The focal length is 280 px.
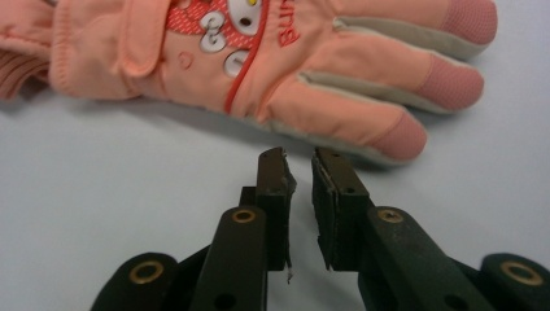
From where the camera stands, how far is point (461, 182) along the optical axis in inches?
4.64

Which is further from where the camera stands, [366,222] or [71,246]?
[71,246]

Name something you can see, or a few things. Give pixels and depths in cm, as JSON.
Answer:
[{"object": "glove", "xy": [273, 64], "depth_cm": 12.1}]

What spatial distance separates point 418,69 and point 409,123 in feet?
0.076

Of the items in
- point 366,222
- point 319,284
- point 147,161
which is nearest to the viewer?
point 366,222

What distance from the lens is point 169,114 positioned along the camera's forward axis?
0.156m

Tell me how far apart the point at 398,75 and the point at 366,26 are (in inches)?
1.07

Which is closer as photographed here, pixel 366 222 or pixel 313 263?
pixel 366 222

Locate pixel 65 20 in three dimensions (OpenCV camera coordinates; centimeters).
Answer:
(-10.9, -7.1, 14.6)

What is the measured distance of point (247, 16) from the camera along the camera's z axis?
0.125m

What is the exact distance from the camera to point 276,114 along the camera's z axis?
0.122m

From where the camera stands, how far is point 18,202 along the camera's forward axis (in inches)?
5.55

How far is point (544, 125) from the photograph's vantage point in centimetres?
12.6

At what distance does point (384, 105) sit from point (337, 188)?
5.3 centimetres

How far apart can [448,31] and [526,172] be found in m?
0.068

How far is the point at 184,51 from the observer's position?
0.426 feet

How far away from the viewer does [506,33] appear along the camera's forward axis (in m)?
0.155

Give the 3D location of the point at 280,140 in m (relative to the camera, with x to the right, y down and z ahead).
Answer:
(0.003, -0.007, 0.139)
